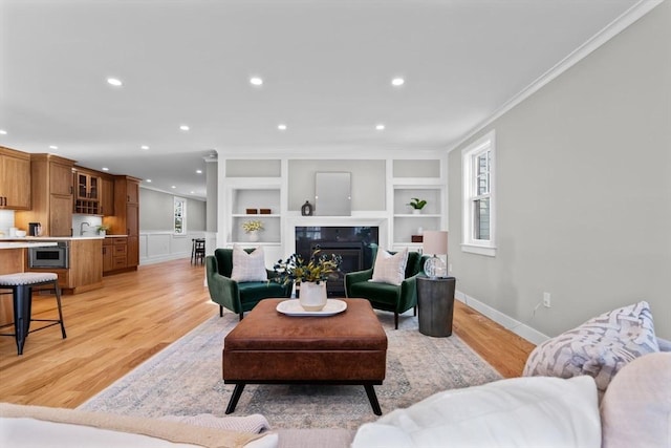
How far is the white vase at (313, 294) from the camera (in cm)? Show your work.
Edge pixels: (313, 281), (313, 311)
Real size ≈ 23.1 cm
Size in pixels = 311 - 281 = 30 px
Focal length ≈ 320 px
Depth = focal length * real size / size in pixels = 320 * 23.1 / 30 = 246.4 cm
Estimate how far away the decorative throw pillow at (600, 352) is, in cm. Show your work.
Edge pixels: (523, 376), (652, 314)
Real size ≈ 38.8 cm
Size in pixels = sqrt((652 - 523)^2 + (376 - 314)^2) = 143 px
Depth = focal length * real size / size in pixels = 320 * 38.8 / 143 = 86.8 cm
